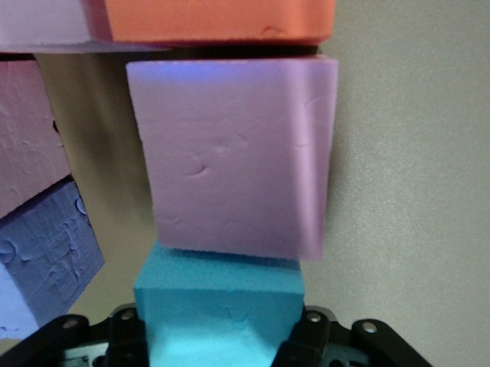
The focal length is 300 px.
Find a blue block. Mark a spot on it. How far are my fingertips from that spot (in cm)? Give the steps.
Where the fingertips would meet: at (228, 298), depth ≈ 16.4 cm
Blue block: at (222, 306), depth ≈ 10.6 cm
Forward = object depth - fingertip depth = 10.6 - 16.4 = -5.8 cm
Right of the fingertips ≈ 0.1 cm
Down from the fingertips ≈ -1.9 cm
Distance = √(forward² + right² + down²) = √((-5.8)² + 0.1² + (-1.9)²) = 6.1 cm
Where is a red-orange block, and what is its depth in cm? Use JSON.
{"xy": [214, 19], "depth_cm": 7.5}
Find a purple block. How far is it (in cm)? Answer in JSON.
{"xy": [43, 259], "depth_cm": 14.8}
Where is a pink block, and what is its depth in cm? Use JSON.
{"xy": [237, 152], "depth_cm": 8.8}
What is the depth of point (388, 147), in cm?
13.6
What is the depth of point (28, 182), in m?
0.14
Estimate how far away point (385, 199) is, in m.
0.15
